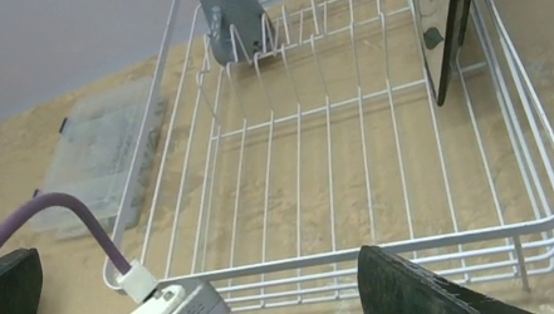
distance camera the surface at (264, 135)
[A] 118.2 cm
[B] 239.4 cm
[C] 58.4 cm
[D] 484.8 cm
C
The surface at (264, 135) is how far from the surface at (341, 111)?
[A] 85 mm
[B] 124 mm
A
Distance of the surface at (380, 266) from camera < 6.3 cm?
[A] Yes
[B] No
B
